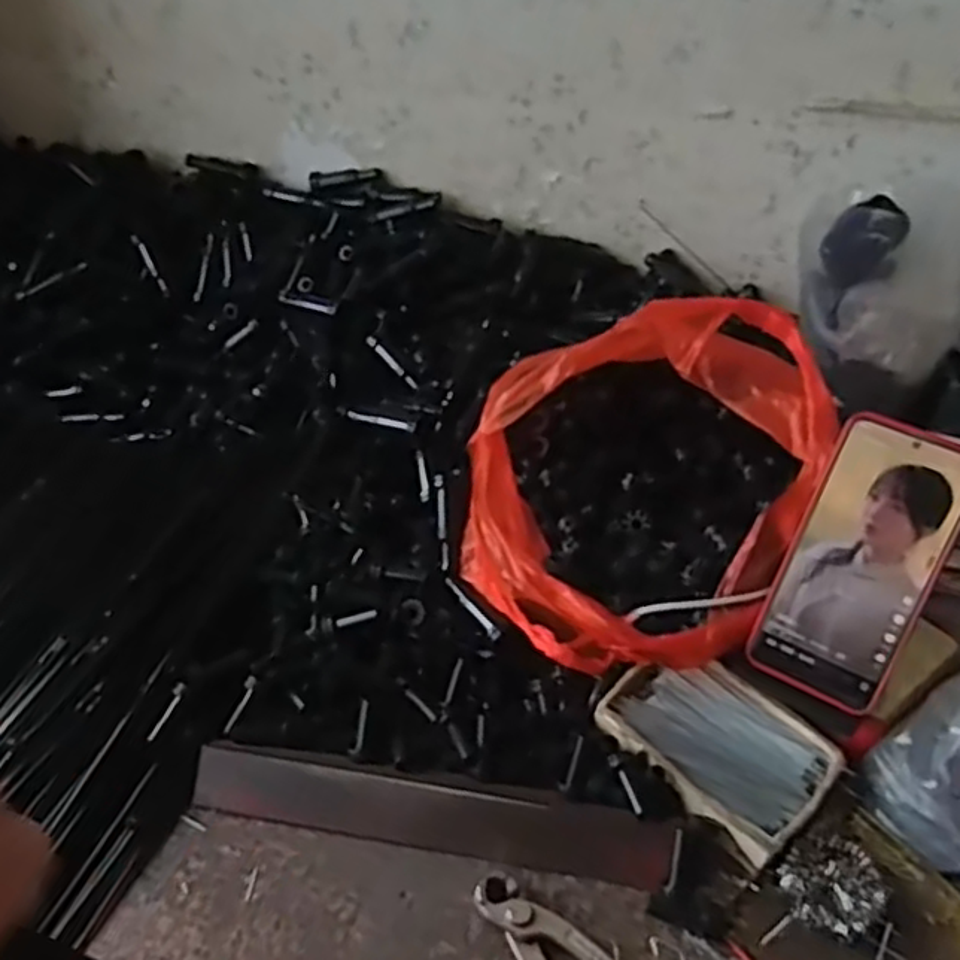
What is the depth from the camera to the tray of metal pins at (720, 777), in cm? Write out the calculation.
Edge pixels: (630, 668), (807, 821)
True size across the line of sight ≈ 14.2 cm
Size in the image = √((807 - 630)² + (821 - 668)²) = 234 px
Focal length ≈ 870 px
Distance from the camera = focal length · true size / size in the image = 870 · 14.2 / 234 = 52.8 cm
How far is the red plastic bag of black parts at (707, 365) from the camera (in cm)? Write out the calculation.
Edge pixels: (468, 441), (837, 441)
True size across the line of sight ≈ 24.2 cm
Size in the image = 837 - 468 = 369 px
Distance from the camera = focal length · true size / size in the image = 870 · 24.2 / 369 = 57.1 cm
